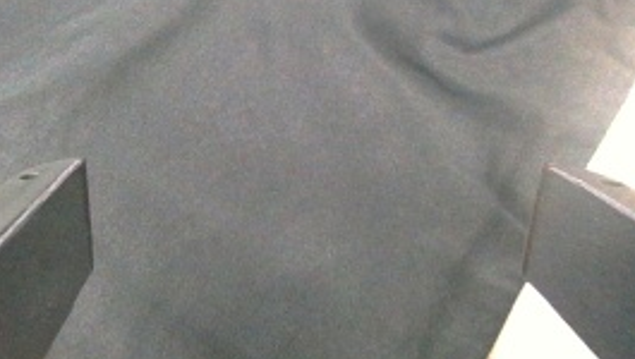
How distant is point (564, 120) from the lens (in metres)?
0.14

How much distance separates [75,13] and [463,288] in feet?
0.49

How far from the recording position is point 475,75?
0.15m

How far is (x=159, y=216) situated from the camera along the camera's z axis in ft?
0.45

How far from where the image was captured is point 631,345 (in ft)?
0.24

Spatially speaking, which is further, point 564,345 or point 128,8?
point 128,8

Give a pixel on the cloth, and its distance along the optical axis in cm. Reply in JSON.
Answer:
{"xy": [288, 96], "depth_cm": 15.0}

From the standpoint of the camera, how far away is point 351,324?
123 millimetres

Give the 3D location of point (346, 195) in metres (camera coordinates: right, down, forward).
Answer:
(0.007, 0.004, 0.136)

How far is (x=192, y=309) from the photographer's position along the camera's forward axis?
125 millimetres

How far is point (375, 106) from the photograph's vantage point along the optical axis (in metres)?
0.15

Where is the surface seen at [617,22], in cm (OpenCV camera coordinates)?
(8.5, -4.5, 15.6)

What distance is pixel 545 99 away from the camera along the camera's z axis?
0.480 ft

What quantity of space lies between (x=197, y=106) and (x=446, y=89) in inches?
2.80

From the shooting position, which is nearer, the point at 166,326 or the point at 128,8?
the point at 166,326

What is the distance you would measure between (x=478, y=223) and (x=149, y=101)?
97 millimetres

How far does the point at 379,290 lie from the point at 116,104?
0.307 feet
